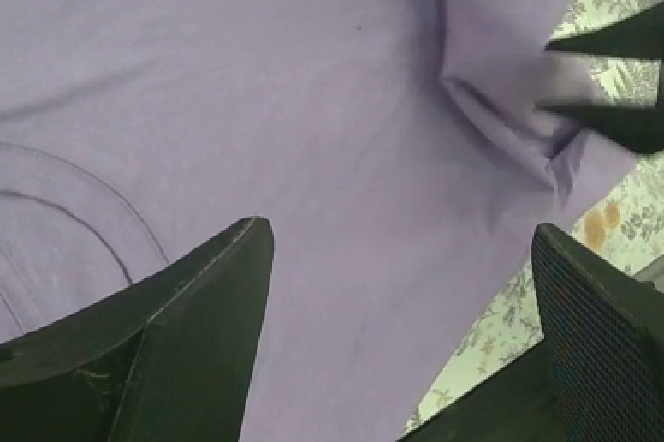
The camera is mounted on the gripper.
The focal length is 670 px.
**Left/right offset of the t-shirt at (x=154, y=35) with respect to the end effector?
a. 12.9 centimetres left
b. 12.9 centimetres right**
a

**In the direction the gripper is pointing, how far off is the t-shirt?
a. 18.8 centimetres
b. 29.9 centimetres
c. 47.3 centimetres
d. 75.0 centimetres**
a

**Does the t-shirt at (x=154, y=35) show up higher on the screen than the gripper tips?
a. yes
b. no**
a

